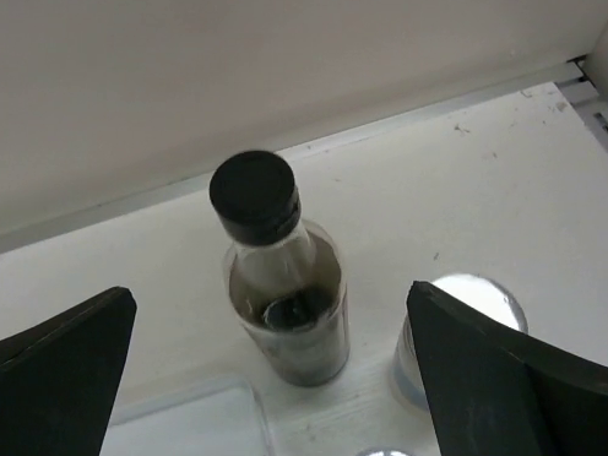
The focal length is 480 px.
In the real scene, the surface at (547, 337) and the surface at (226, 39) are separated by 339 millimeters, point to point.
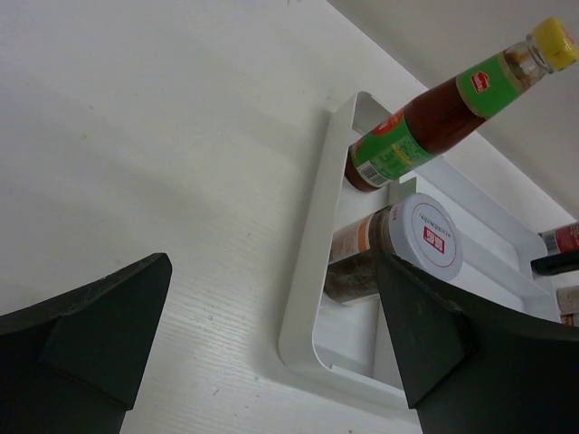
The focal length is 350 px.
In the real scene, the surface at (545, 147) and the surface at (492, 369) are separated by 711 millimeters, point to point.
